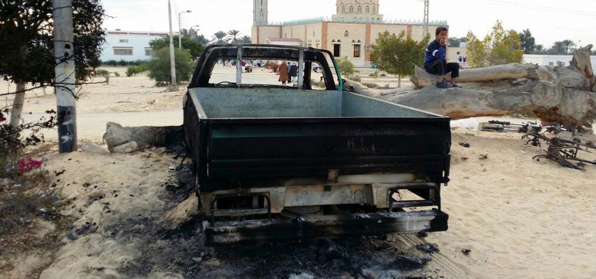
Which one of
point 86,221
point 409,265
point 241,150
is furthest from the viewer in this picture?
point 86,221

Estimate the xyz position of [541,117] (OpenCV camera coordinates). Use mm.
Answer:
(5699, -526, 11382)

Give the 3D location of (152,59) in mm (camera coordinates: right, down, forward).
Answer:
(-9947, -5463, 33262)

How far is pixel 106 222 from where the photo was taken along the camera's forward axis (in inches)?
202

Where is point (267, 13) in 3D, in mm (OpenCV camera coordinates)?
(-4967, -20478, 79210)

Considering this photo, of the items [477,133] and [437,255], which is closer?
[437,255]

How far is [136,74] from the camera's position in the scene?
47.2 meters

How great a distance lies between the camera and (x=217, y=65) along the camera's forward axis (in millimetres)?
50255

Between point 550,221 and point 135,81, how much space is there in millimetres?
34516

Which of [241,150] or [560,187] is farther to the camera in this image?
[560,187]

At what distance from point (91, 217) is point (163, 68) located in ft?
91.3

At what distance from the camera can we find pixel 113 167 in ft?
23.3

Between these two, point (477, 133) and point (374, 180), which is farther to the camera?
point (477, 133)

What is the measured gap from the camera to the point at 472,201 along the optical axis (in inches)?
257

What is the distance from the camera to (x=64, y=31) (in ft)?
24.6

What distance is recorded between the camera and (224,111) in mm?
6192

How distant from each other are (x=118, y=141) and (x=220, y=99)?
117 inches

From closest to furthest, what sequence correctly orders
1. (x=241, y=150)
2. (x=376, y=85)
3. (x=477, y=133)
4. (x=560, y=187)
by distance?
(x=241, y=150) → (x=560, y=187) → (x=477, y=133) → (x=376, y=85)

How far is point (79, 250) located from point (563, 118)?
10500 mm

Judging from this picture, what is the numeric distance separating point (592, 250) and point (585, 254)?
7.3 inches

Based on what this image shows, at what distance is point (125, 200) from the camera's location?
5.84 metres

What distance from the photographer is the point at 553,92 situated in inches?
410

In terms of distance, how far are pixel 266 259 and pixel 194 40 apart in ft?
179
